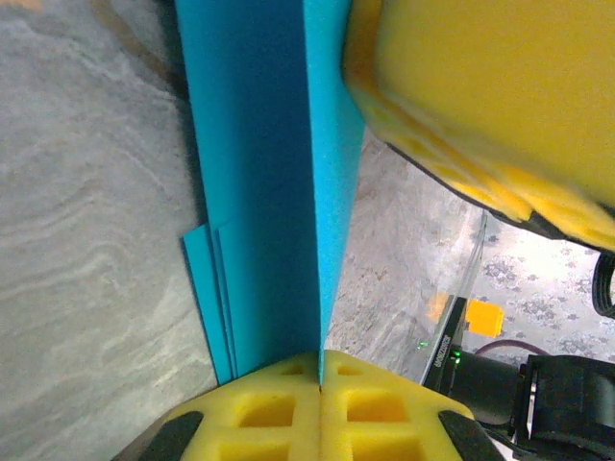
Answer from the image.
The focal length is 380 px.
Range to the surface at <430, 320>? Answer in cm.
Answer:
Estimated at 28.2 centimeters.
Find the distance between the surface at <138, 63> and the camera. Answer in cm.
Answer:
That's 5.0 centimeters.
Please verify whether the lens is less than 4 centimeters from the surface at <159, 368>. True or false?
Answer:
False
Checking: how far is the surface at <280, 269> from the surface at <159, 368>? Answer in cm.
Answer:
Straight line: 2.7 centimeters.
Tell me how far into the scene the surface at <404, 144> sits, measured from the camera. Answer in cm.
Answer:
The camera is 8.0 centimeters from the surface at <404, 144>.
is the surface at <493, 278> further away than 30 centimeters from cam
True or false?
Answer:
True
